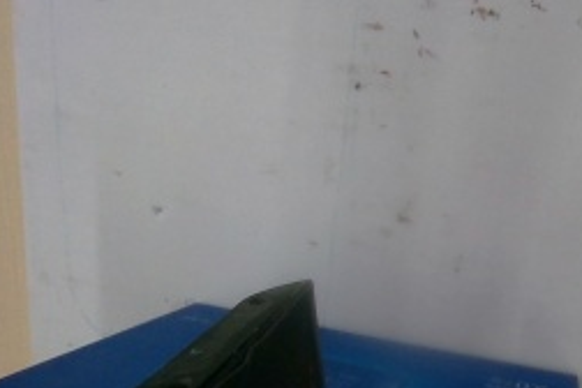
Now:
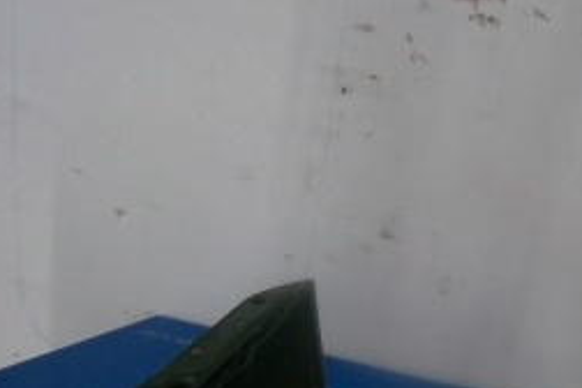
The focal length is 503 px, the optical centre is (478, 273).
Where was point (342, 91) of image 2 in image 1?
[356, 87]
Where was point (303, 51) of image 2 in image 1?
[318, 52]
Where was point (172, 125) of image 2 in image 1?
[200, 126]
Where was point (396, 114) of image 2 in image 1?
[406, 106]
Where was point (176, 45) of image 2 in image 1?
[201, 51]
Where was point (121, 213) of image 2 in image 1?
[158, 210]
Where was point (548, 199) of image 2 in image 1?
[551, 179]
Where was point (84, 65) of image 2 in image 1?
[118, 75]
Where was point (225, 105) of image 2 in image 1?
[248, 105]
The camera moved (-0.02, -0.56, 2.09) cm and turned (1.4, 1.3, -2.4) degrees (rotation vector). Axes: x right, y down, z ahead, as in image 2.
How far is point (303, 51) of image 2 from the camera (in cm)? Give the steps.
Match in image 1: (318, 52)
Lens distortion: small
With the camera's turn undone = (318, 52) rotated by (-1.4, -1.3, 2.4) degrees = (316, 58)
Parallax in x = 316 - 303 = 13 px
Pixels from centre = 316 - 478 = -162 px
Depth = (focal length · move right - pixels from centre · move ahead) / parallax = (503 · (-0.02) - (-162) · 2.09) / 13 = (-10.06 - (-338.58)) / 13 = 328.52 / 13 = 25.3 cm
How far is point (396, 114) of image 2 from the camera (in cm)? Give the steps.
Match in image 1: (406, 106)
Lens distortion: small
With the camera's turn undone = (406, 106) rotated by (-1.4, -1.3, 2.4) degrees = (402, 116)
Parallax in x = 402 - 396 = 6 px, too small to triangulate
Depth by eye ≈ 25.4 cm
